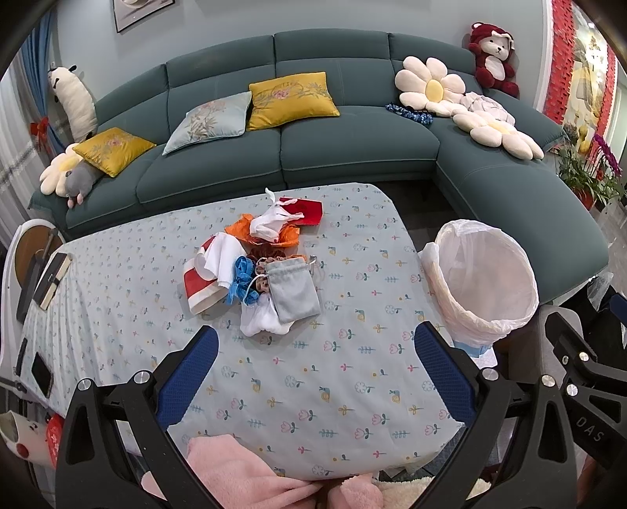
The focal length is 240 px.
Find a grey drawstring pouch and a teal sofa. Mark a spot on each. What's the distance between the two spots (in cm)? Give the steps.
Grey drawstring pouch: at (292, 286), depth ≈ 35.6 cm
Teal sofa: at (353, 149), depth ≈ 88.3 cm
Gap across the image ≈ 49.8 cm
Depth gap = 88.3 − 35.6 = 52.7 cm
Total distance = √(gap across the image² + depth gap²) = √(49.8² + 52.7²) = 72.5 cm
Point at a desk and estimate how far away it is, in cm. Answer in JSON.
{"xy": [353, 384], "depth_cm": 29.4}
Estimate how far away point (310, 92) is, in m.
0.96
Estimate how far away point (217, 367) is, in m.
0.32
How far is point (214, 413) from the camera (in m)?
0.27
